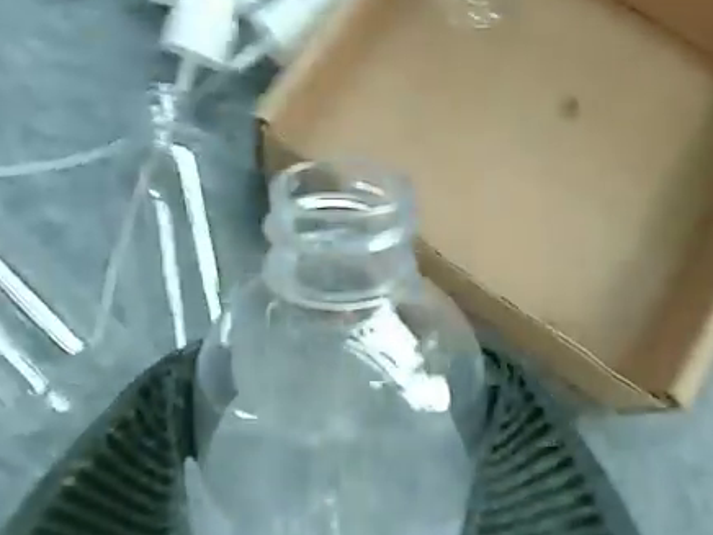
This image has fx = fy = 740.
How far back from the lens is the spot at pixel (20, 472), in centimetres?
22.6 centimetres.
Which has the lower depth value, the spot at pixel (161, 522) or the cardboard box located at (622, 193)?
The spot at pixel (161, 522).
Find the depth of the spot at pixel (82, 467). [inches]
3.7 inches.
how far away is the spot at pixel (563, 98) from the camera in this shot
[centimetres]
28.0 centimetres.
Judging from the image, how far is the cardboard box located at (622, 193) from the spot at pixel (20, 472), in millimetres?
222 millimetres.
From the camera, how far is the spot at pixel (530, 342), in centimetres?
23.6 centimetres.
